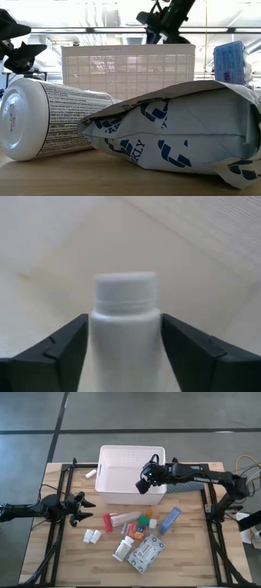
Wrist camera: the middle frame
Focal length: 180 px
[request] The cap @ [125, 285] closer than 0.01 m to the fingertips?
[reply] no
